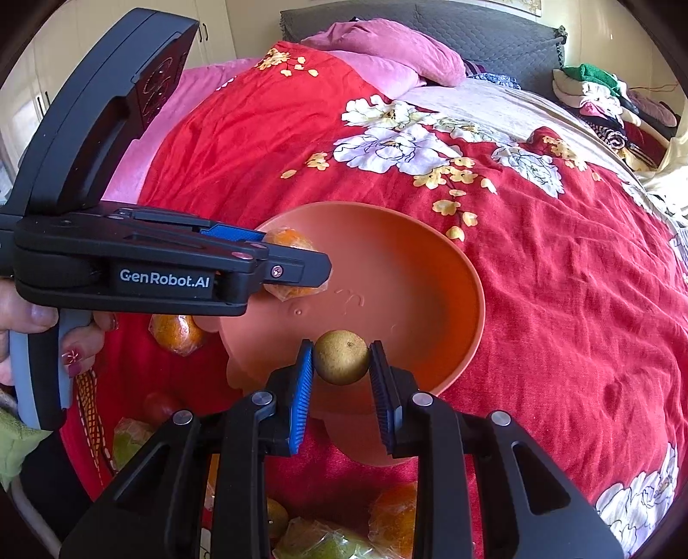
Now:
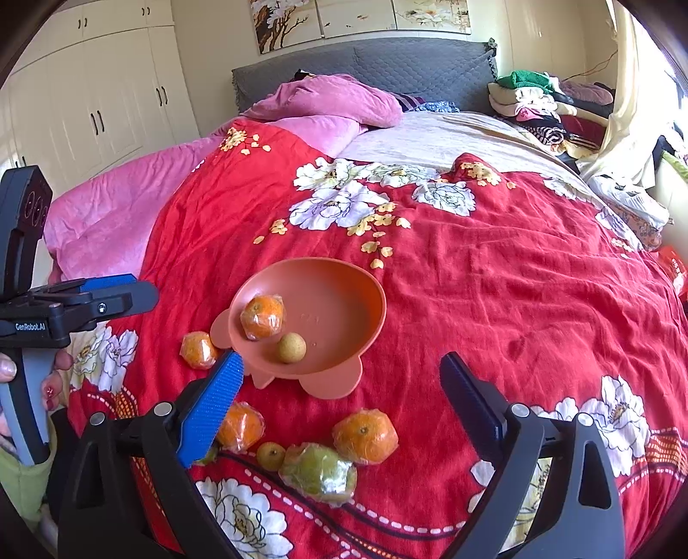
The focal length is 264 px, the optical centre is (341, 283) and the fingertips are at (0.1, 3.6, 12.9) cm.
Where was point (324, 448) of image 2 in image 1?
[353, 541]
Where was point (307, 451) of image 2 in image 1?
[323, 542]
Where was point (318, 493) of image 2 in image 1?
out of view
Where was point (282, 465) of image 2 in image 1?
[279, 543]
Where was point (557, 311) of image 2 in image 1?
[649, 353]
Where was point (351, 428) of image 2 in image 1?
[404, 522]
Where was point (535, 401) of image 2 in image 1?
[621, 477]
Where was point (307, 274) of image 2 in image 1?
[354, 227]
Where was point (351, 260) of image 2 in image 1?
[420, 220]
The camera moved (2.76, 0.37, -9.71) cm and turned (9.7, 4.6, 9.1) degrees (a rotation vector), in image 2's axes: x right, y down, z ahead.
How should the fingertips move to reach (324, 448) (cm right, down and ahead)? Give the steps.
Match in image 1: (353, 541)
Lens distortion: too large to triangulate
Depth by eye ≈ 14.8 cm
Right of the camera ≈ -1.1 cm
Down from the camera ≈ 10.8 cm
From the fingertips = (right, down, depth) − fingertips = (-1.1, 10.8, 14.8) − (0.1, 3.6, 12.9) = (-1.2, 7.2, 1.9) cm
Between the fingers? no
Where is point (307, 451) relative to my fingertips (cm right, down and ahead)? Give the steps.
Match in image 1: (323, 542)
Lens distortion: too large to triangulate
Depth by eye ≈ 14.4 cm
Right of the camera ≈ -2.2 cm
Down from the camera ≈ 10.8 cm
From the fingertips = (right, down, depth) − fingertips = (-2.2, 10.8, 14.4) − (0.1, 3.6, 12.9) = (-2.3, 7.2, 1.5) cm
Between the fingers? no
